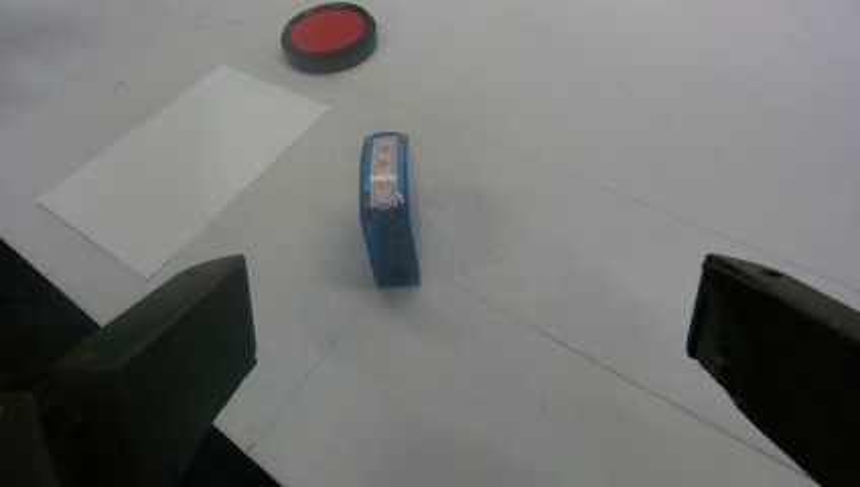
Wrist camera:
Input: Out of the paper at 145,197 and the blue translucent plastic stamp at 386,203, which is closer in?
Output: That's the blue translucent plastic stamp.
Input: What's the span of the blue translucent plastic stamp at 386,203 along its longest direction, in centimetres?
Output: It comes to about 6.8cm.
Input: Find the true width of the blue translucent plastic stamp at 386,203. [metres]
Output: My estimate is 0.019m.
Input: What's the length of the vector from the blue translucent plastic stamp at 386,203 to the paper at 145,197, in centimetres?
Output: approx 17.3cm
